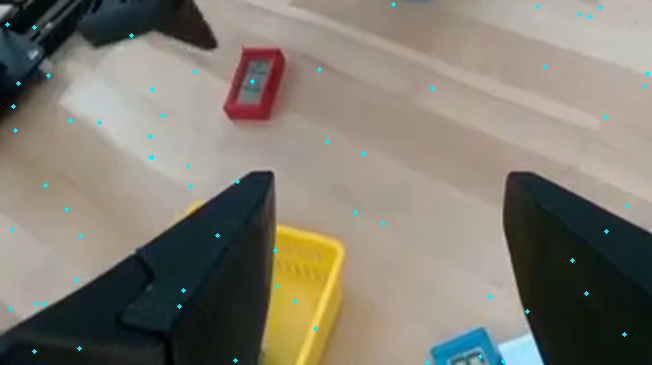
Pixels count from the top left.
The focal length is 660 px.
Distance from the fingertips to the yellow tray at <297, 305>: 34 cm.
